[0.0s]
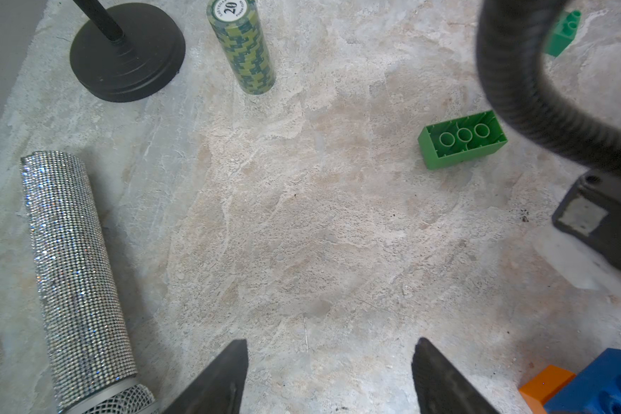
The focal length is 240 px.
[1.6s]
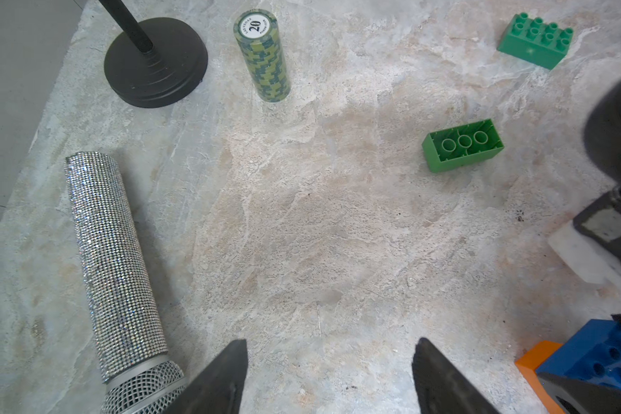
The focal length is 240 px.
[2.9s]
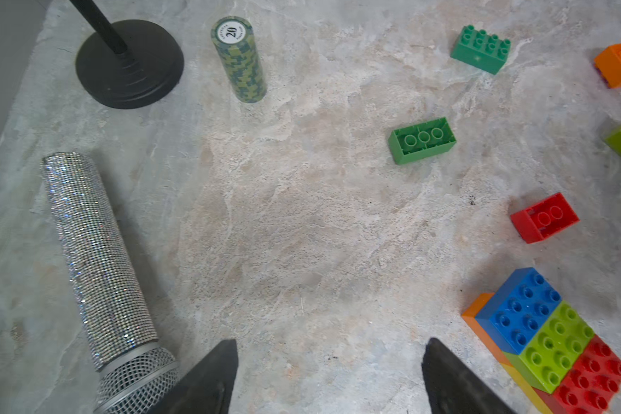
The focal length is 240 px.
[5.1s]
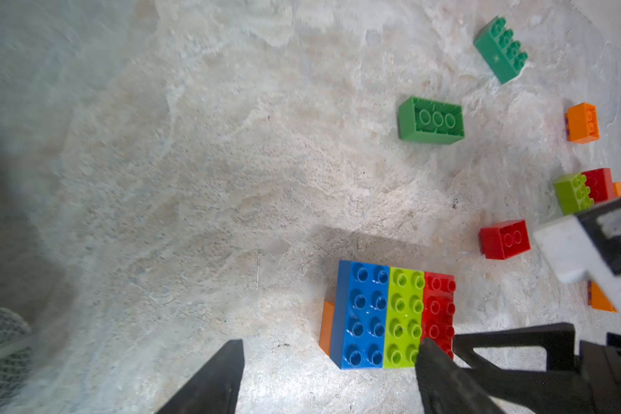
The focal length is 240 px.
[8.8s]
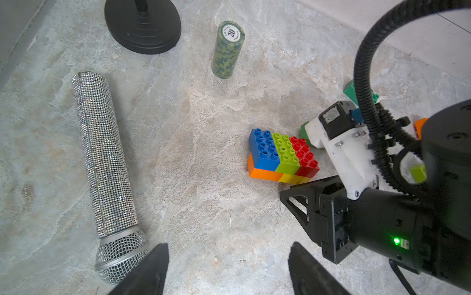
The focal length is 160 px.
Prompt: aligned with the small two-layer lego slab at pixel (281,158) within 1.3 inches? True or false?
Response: false

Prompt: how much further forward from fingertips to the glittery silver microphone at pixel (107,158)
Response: 3.9 inches

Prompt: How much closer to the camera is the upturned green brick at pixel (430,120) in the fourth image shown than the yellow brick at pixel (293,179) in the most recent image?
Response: 1.3 inches

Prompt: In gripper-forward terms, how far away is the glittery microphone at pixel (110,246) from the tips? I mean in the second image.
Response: 3.7 inches

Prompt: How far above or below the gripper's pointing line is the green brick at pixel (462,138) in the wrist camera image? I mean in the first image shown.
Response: up: 1.9 inches

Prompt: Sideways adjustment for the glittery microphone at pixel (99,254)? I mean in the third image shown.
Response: left: 7.3 inches

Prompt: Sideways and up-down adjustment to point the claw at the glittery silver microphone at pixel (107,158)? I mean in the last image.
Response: left: 5.4 inches; up: 0.0 inches

